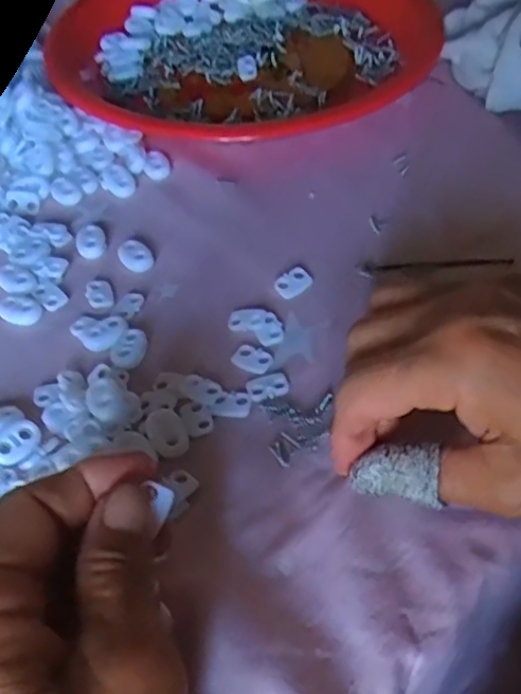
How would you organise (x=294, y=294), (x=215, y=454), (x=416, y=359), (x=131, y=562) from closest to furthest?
1. (x=131, y=562)
2. (x=416, y=359)
3. (x=215, y=454)
4. (x=294, y=294)

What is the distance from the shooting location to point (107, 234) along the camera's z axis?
1.256 feet

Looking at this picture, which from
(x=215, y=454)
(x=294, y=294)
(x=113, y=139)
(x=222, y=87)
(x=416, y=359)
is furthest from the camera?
(x=222, y=87)

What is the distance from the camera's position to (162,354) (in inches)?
12.61

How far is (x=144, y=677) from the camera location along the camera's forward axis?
16.1 cm

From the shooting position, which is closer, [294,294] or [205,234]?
[294,294]

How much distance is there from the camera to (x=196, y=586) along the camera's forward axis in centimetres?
23.9

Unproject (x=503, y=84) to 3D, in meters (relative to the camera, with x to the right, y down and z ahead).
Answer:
(0.143, -0.152, 0.415)

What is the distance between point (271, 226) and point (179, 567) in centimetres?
20.0

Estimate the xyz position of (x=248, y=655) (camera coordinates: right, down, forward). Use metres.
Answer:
(-0.004, 0.102, 0.217)

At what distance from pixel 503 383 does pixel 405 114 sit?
0.280 metres

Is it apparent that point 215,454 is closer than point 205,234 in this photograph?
Yes

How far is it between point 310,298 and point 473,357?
139 mm

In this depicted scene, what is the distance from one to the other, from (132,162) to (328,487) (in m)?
0.239

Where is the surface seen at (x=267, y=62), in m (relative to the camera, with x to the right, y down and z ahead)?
(0.006, -0.189, 0.487)

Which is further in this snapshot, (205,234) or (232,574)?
(205,234)

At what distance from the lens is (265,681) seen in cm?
21.1

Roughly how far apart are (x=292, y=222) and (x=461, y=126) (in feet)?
0.420

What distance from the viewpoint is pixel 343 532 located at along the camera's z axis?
0.818 feet

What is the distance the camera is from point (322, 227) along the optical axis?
0.375m

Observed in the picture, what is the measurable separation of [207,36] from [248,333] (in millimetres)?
278

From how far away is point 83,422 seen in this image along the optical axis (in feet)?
0.944

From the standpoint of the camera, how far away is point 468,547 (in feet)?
0.804
